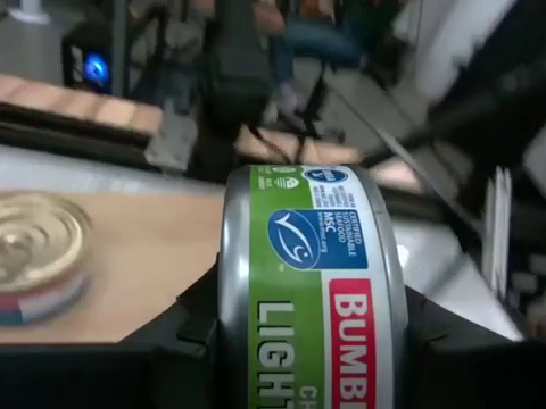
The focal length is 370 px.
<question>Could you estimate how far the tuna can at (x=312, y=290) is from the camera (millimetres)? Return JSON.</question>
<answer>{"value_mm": 66}</answer>
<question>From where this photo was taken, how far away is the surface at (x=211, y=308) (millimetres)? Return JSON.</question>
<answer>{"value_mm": 70}</answer>
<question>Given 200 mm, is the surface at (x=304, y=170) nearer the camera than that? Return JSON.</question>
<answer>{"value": true}</answer>
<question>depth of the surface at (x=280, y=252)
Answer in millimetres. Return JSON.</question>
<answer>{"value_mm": 69}</answer>
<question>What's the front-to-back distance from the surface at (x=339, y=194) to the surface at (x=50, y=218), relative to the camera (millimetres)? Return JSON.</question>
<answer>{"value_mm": 147}</answer>
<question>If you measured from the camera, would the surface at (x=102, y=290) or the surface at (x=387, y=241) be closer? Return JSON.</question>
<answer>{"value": "surface at (x=387, y=241)"}</answer>
